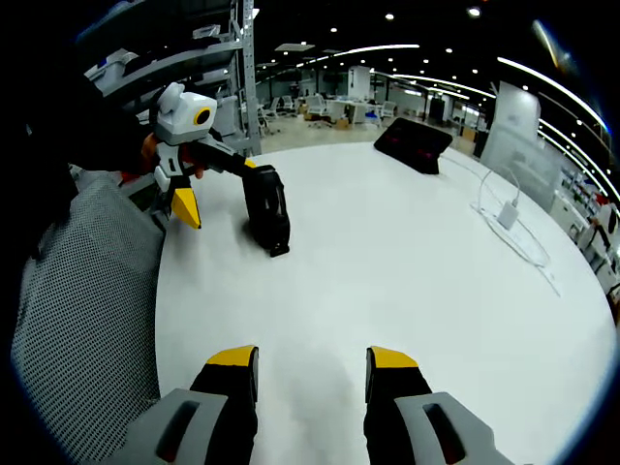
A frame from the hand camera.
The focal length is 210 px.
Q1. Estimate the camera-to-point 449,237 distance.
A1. 247 mm

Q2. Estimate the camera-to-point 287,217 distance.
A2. 246 mm

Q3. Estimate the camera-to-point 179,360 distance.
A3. 136 mm

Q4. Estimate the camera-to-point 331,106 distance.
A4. 3557 mm

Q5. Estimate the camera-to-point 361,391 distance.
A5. 125 mm

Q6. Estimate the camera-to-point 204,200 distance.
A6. 347 mm

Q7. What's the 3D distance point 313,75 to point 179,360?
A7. 6100 mm

